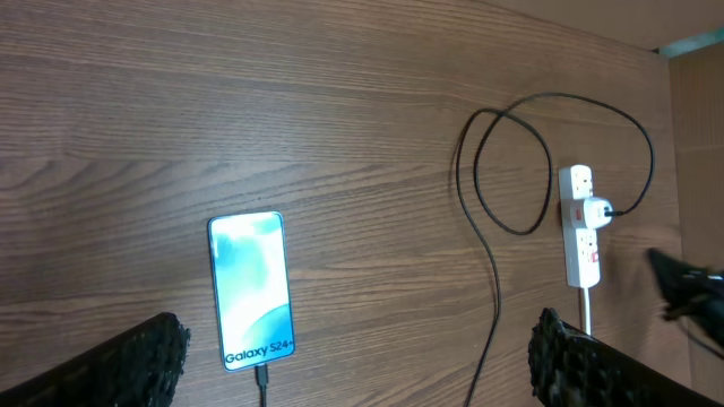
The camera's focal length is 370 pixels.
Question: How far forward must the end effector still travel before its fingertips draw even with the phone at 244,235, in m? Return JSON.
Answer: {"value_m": 0.258}

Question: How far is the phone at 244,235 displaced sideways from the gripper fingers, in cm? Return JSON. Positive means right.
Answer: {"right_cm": -12.3}

